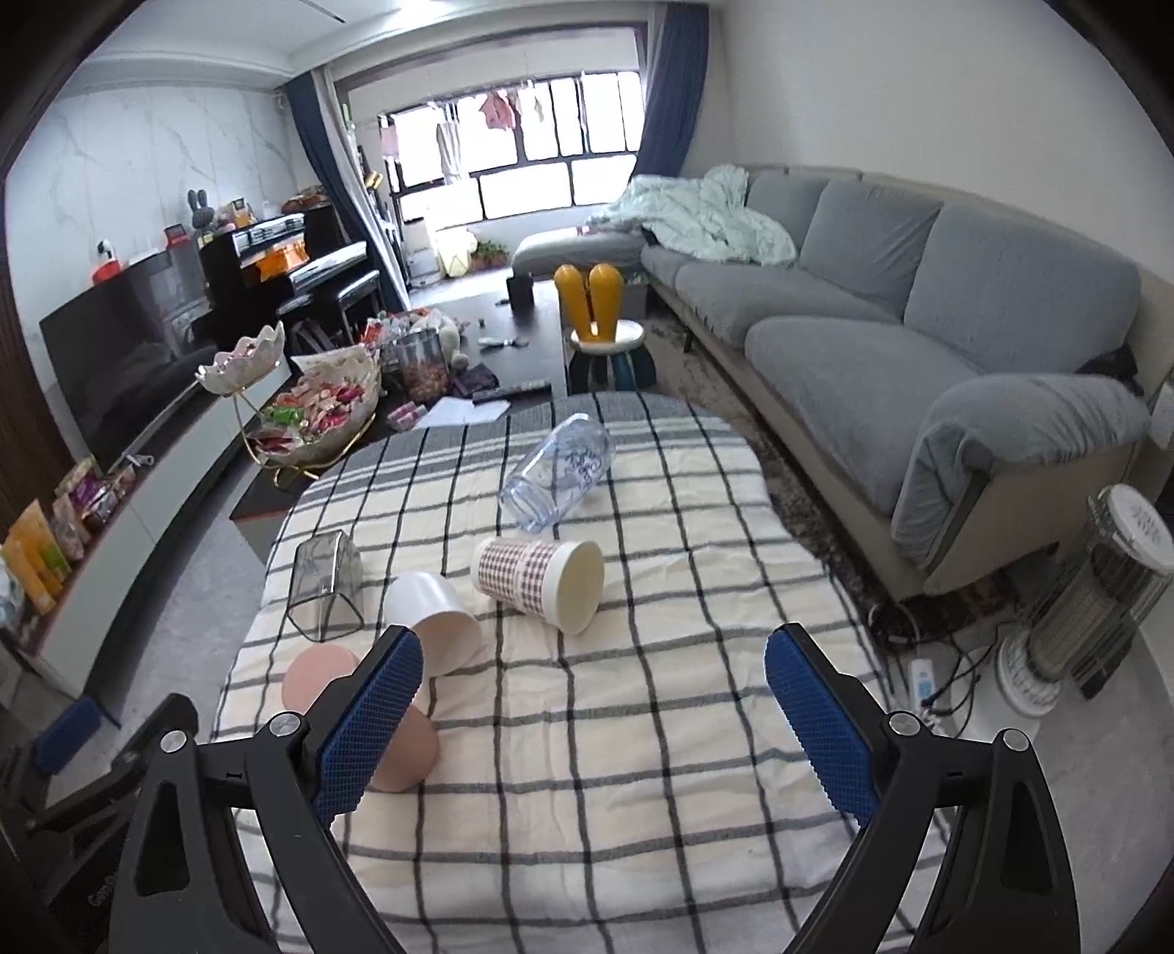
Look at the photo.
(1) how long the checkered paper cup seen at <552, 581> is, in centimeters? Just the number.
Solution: 10.3
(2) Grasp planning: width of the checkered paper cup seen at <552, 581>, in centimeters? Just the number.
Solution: 5.6
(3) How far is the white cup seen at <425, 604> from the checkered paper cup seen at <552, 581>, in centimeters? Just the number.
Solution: 9.2
